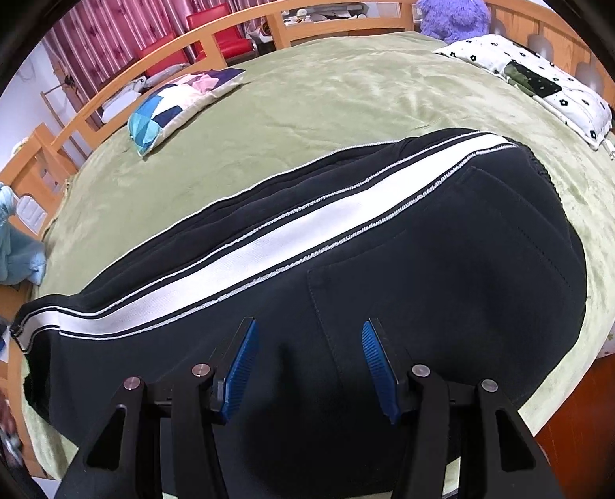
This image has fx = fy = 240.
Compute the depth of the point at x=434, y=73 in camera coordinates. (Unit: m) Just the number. 0.432
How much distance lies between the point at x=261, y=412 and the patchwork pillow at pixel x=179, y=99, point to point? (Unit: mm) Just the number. 657
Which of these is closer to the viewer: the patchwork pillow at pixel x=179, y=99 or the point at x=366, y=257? point at x=366, y=257
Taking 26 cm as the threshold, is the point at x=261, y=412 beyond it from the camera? No.
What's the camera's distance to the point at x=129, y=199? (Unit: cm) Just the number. 38.5
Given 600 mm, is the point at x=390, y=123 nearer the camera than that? Yes.
